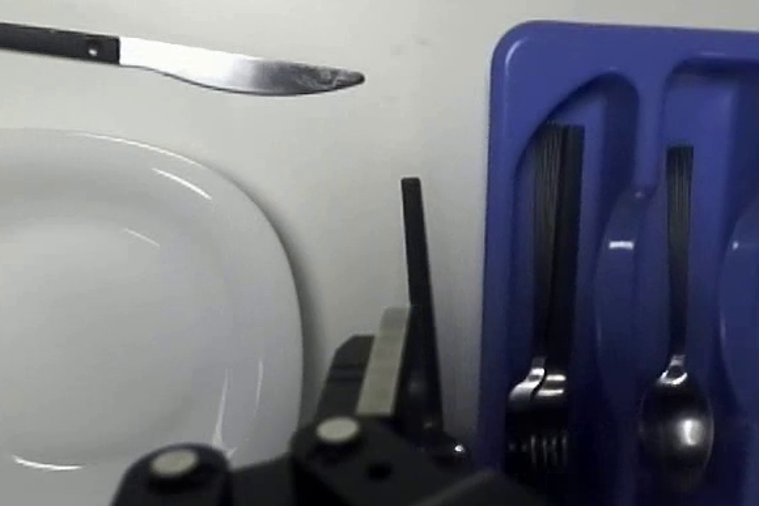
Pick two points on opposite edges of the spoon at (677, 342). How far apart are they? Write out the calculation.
Actual size ≈ 17.7 cm
Edges: (677, 147), (677, 490)
Size in the image = 490 − 147 = 343 px
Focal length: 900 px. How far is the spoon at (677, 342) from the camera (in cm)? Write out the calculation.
Distance from the camera = focal length × actual size ÷ size in the image = 900 × 17.7 ÷ 343 = 46.4 cm
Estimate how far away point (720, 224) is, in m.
0.46
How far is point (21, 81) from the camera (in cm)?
39.8
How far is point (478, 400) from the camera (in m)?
0.46
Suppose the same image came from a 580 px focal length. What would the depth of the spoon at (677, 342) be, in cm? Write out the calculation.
Distance from the camera = focal length × actual size ÷ size in the image = 580 × 17.7 ÷ 343 = 29.9 cm
